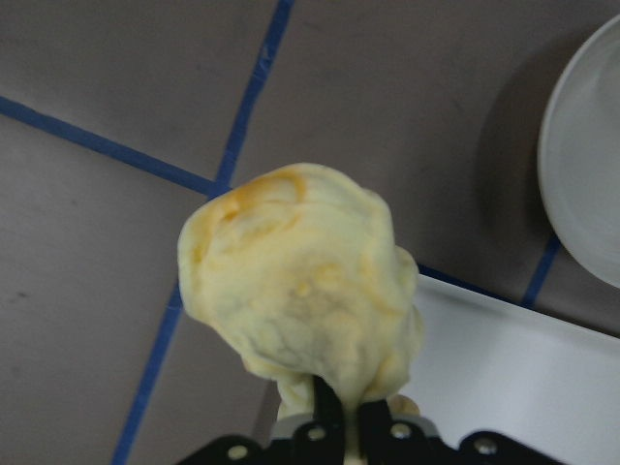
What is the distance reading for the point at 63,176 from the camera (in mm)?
325

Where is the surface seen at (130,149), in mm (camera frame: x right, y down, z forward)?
(-134, -58, 324)

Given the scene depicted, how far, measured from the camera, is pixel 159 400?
35.1 centimetres

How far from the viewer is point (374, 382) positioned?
13.3cm

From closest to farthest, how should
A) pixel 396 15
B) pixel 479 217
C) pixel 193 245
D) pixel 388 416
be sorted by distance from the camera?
1. pixel 388 416
2. pixel 193 245
3. pixel 396 15
4. pixel 479 217

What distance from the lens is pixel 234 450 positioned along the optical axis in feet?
0.340

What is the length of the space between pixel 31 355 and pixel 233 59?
0.892 ft

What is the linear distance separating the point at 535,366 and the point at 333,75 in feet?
0.886

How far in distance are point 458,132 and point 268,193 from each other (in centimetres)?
23.1

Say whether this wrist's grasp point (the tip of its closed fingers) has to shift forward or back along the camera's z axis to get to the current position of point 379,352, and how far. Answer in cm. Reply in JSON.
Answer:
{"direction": "back", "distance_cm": 2.7}

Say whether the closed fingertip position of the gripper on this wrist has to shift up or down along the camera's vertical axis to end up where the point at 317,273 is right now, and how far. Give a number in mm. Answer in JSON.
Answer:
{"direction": "up", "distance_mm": 47}

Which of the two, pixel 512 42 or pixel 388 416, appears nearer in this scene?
pixel 388 416

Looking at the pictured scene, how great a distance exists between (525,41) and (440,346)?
234 mm

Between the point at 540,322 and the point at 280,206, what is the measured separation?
0.940 feet

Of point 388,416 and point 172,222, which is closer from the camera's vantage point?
point 388,416

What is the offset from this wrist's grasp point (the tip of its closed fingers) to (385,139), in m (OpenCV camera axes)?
(0.040, -0.126, 0.168)

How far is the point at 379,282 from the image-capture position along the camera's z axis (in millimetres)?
135

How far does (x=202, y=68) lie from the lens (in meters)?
0.318

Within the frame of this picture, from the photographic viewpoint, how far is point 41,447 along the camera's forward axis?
354 millimetres

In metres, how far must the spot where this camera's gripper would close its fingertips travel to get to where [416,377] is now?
0.208

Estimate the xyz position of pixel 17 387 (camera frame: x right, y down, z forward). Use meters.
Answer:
(-0.232, 0.124, 0.347)

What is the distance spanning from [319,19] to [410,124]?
0.322 feet

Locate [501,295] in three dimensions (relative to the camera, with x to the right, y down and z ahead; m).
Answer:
(0.142, 0.051, 0.344)

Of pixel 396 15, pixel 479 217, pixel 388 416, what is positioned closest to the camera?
pixel 388 416

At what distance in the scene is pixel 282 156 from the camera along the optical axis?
32.8 centimetres

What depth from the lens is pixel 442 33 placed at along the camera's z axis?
0.319 m

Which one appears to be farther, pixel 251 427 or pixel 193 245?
pixel 251 427
